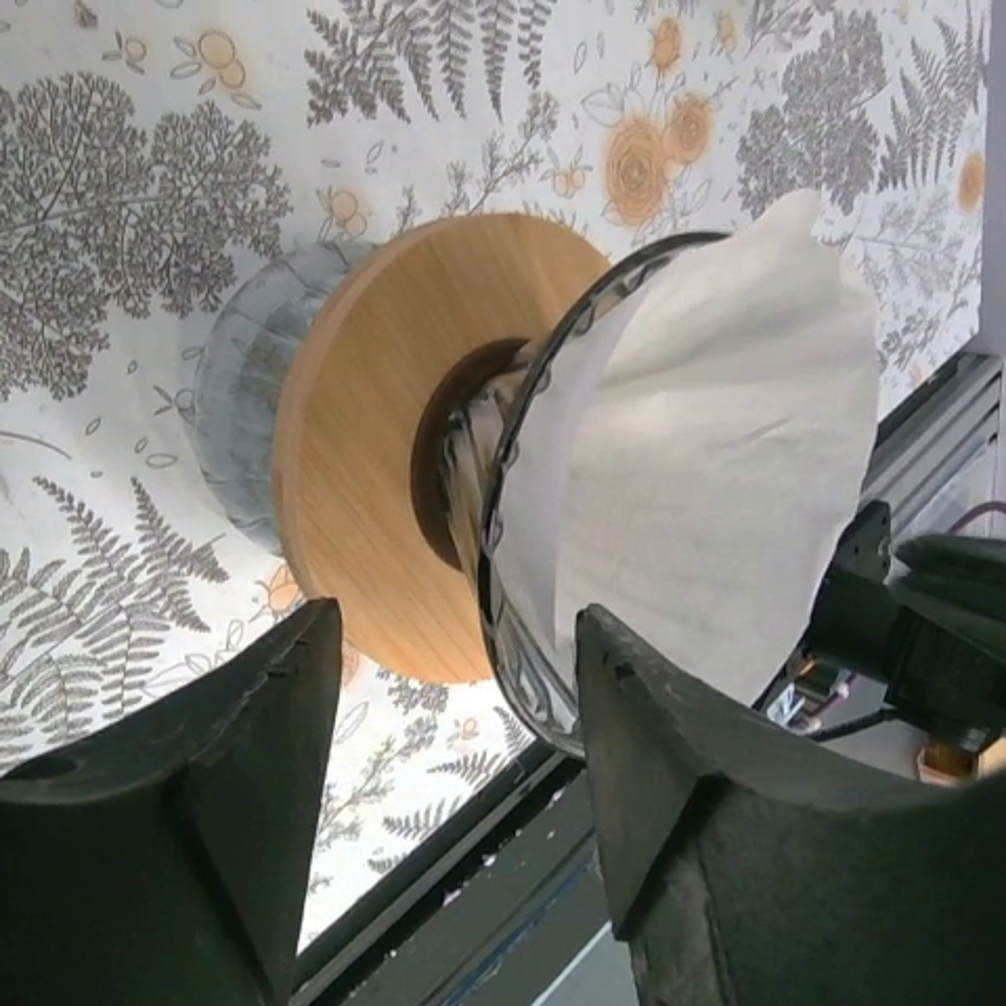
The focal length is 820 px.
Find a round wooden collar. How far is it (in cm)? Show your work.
Location: (457, 283)
Opposite edges: (354, 646), (476, 216)
Size in the image = √((476 - 354)² + (646 - 216)²) = 447 px
Actual size ≈ 10.3 cm
Distance = focal length · actual size / size in the image = 820 · 10.3 / 447 = 18.9 cm
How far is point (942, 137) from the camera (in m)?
0.536
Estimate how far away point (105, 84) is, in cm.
22.6
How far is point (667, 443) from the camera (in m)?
0.161
